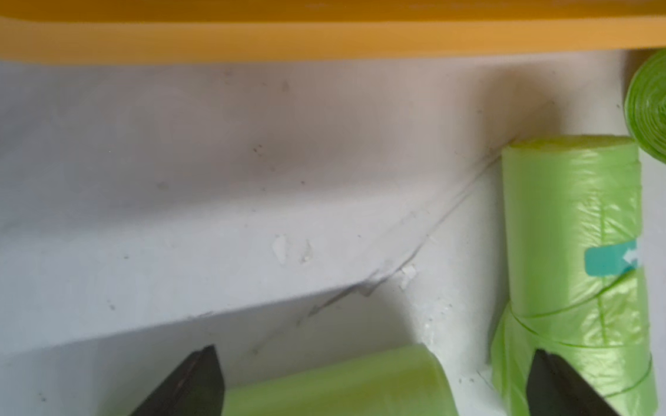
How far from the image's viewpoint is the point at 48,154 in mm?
157

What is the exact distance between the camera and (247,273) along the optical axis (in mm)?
169

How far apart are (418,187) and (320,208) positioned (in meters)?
0.042

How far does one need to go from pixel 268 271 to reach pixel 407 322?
63 mm

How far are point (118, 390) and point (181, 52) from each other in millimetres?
138

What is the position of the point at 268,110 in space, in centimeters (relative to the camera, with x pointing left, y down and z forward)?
(2.5, -3.6, 15.8)

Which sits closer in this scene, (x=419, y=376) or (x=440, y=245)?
(x=419, y=376)

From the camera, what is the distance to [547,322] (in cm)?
14.4

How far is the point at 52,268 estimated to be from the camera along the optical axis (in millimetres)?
164

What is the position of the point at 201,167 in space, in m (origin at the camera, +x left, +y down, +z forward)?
(0.049, -0.016, 0.161)

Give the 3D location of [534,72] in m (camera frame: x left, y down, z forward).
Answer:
(-0.090, -0.056, 0.160)

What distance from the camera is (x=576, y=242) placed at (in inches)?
5.22

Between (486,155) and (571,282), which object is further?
(486,155)

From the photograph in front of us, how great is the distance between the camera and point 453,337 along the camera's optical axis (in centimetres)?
18.1

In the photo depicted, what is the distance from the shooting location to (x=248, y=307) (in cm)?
17.2

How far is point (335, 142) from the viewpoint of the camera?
0.162 m

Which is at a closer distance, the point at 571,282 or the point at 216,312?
the point at 571,282

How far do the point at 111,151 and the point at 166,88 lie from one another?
0.029 m

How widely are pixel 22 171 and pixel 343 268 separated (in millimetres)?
120

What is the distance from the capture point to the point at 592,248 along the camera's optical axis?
0.430ft

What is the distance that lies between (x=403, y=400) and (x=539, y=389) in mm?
63
